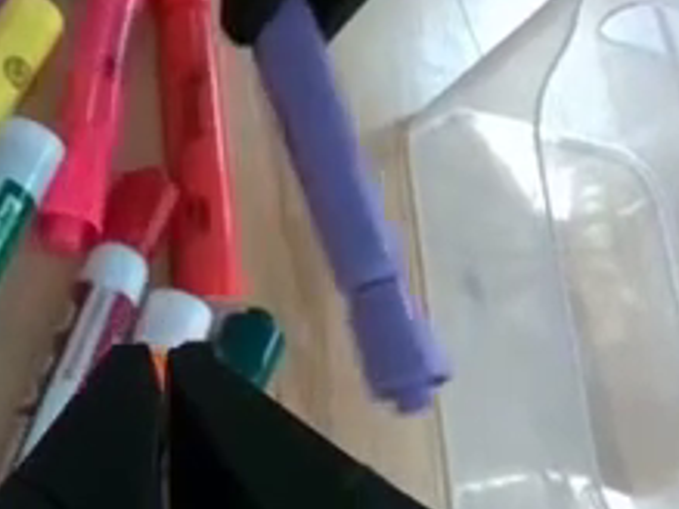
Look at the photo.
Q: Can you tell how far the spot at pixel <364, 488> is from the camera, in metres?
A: 0.076 m
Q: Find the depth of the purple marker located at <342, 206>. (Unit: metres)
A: 0.239 m
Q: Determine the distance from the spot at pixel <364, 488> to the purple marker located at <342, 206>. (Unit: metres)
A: 0.165 m
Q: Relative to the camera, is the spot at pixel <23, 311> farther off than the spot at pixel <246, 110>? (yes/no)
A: No
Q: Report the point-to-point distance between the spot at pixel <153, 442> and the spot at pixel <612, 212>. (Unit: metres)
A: 0.342 m
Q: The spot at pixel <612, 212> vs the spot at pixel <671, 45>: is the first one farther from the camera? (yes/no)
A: No
